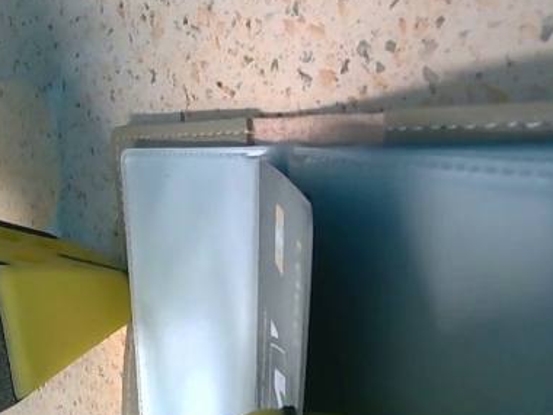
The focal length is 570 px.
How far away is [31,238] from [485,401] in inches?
5.76

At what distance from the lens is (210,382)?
0.458 feet

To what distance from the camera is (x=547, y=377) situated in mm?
74

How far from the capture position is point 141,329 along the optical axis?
0.162 m

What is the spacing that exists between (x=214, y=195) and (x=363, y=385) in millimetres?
54

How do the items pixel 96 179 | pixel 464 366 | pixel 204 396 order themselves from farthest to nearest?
pixel 96 179 → pixel 204 396 → pixel 464 366

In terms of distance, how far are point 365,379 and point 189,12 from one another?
0.095m

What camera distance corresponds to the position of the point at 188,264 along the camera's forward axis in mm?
141

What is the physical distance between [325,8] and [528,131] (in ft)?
0.152

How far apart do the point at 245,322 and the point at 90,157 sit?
92mm

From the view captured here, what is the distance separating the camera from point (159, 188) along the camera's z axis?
14.7cm

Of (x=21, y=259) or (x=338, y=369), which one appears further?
(x=21, y=259)

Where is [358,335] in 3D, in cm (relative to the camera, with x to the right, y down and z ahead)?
(1.5, 2.3, 10.0)

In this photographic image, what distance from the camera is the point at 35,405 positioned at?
25.9 cm

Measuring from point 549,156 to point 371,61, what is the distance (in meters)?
0.039

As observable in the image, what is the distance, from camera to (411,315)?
0.299 ft

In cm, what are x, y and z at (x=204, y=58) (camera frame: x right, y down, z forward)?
(-1.7, -3.5, 13.7)

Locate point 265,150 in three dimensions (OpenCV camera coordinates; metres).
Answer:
(-0.002, -0.012, 0.120)

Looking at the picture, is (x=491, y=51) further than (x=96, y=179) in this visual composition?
No

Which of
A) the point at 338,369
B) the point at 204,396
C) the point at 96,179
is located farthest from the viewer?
the point at 96,179

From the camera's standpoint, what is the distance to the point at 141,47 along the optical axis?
15.8 centimetres

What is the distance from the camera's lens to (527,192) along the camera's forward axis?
7.5 cm

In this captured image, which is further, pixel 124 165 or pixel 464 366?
pixel 124 165
